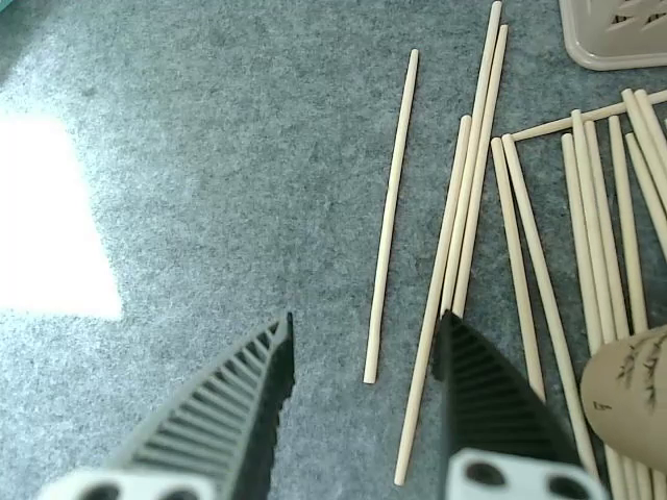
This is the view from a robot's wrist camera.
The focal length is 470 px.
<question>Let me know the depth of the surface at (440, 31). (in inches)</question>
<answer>11.2</answer>
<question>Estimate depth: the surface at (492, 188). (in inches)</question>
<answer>9.9</answer>
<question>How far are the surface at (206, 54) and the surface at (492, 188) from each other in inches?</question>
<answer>7.9</answer>
